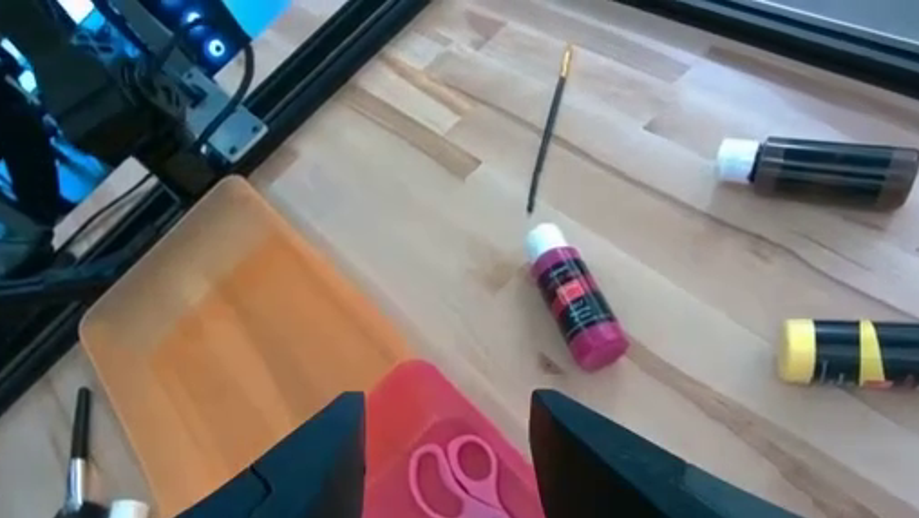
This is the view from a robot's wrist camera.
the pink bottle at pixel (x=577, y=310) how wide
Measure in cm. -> 3cm
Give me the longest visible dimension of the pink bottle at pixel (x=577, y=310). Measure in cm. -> 10cm
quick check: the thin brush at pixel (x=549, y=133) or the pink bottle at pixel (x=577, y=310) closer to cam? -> the pink bottle
